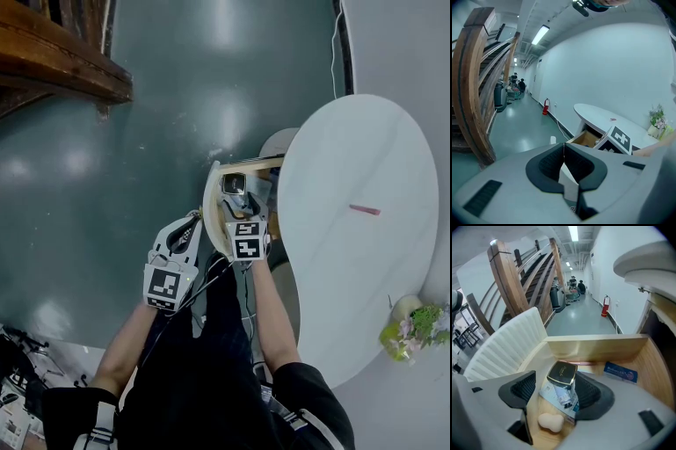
Query: Not the pixel distance, the real one: how far is the drawer seen at <597, 344> from the spot at pixel <591, 313> in meters? Digits only.
Result: 1.830
Query: Compare the depth of the spot at pixel <591, 313> and the printed packet seen at <557, 397>. Which is farther?
Result: spot at pixel <591, 313>
Query: In this picture, how far from the camera is the spot at pixel <560, 280> in meters? Digits only.
Result: 1.890
Query: Which of the drawer seen at <597, 344> and the spot at pixel <590, 301> is at the front, depth-wise?
Result: drawer seen at <597, 344>
Query: If you measured straight from the spot at pixel <504, 369> to the printed packet seen at <557, 397> with a ruler, what would you get in meters? Digits only.
Result: 0.131
Query: What's the straight distance from the spot at pixel <540, 345> over to the spot at pixel <560, 280> in meters? Digits only.
Result: 2.645
